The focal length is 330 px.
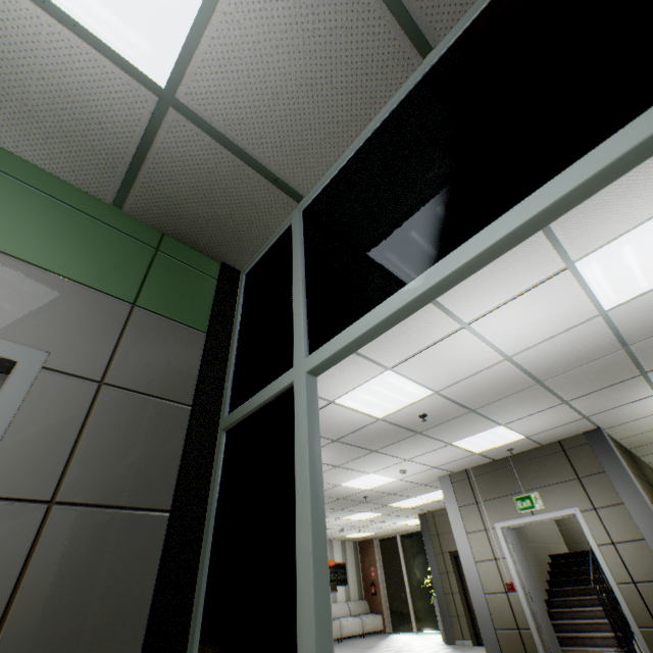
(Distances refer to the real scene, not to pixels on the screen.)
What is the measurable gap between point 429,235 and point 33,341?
5.58ft

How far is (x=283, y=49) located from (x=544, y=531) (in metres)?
12.9

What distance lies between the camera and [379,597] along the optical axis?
552 inches

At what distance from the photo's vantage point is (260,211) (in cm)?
219

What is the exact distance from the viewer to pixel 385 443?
5766 mm

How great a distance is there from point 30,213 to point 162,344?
939 mm

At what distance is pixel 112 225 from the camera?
79.2 inches

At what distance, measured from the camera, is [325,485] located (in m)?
7.61

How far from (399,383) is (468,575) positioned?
17.3 feet

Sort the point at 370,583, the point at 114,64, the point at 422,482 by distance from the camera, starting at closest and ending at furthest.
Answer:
the point at 114,64 < the point at 422,482 < the point at 370,583

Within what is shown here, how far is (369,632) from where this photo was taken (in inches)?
541

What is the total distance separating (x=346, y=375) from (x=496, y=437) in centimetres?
379

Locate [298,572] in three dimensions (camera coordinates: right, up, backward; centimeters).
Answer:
(-8, -73, -96)

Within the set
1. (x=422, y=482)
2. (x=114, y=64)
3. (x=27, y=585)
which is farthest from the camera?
(x=422, y=482)

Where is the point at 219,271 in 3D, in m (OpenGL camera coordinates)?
(-0.79, 0.41, -2.43)

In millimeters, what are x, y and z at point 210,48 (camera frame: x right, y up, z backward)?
(-545, 1308, -1536)

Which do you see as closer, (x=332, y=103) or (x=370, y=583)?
(x=332, y=103)

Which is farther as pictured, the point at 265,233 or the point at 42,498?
the point at 265,233

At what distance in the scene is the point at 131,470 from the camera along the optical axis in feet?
4.64

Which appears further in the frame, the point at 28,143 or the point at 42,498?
the point at 28,143

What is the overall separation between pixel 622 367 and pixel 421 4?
4854 mm

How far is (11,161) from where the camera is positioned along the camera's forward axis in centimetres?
178

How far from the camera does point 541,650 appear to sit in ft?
17.6
